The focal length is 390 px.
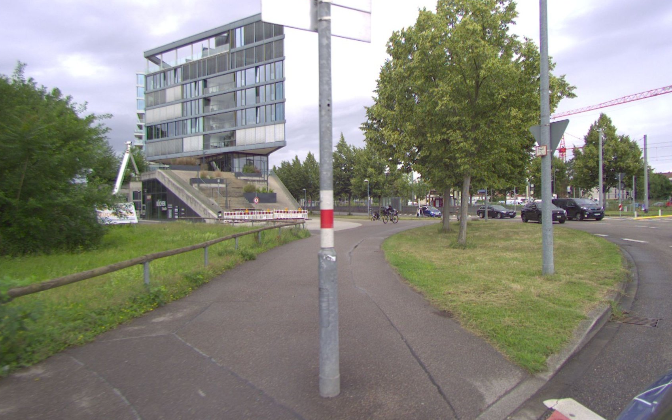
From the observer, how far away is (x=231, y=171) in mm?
61145

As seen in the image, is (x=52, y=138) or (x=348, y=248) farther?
(x=52, y=138)

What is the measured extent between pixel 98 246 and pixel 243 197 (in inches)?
1190

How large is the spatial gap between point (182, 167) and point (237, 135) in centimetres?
1060

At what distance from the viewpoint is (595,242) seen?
1283 centimetres

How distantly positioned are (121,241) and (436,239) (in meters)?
13.9

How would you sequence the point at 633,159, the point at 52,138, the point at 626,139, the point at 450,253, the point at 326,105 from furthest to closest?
1. the point at 626,139
2. the point at 633,159
3. the point at 52,138
4. the point at 450,253
5. the point at 326,105

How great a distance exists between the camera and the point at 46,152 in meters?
13.7

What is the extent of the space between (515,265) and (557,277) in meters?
1.70

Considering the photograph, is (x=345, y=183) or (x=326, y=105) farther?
(x=345, y=183)

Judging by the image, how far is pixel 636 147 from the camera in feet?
199

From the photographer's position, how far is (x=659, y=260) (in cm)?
976

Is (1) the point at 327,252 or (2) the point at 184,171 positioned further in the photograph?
(2) the point at 184,171

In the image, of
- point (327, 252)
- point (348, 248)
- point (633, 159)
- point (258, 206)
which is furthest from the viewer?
point (633, 159)

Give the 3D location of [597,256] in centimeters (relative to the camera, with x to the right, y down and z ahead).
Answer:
(662, 113, 1004)

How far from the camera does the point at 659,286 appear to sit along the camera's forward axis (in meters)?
6.97

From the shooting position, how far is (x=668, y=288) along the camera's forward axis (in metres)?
6.80

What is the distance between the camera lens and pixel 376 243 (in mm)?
15565

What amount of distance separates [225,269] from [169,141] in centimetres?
6520

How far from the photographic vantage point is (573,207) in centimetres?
3296

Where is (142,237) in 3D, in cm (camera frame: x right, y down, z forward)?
(-936, 128, 1893)

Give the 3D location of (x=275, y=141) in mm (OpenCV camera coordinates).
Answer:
(-8784, -9406, 56149)

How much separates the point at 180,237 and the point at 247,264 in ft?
33.3
